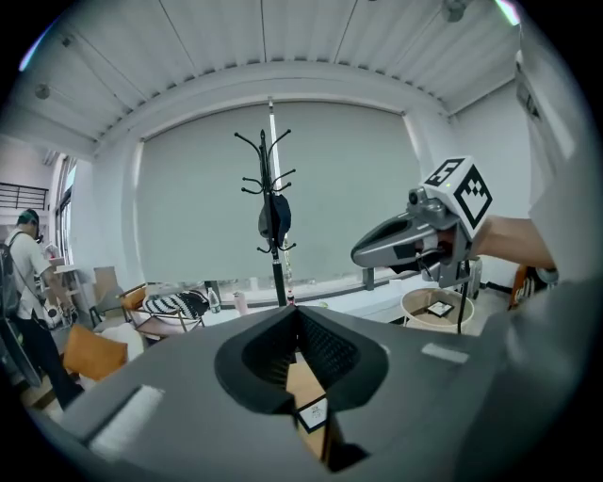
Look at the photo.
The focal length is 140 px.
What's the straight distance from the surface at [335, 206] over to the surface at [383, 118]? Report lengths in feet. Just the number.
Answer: 4.7
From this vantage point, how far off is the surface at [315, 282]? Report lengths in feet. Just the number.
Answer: 4.9
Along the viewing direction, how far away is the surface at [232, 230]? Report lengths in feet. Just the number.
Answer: 4.1
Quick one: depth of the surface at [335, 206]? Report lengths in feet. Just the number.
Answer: 4.3
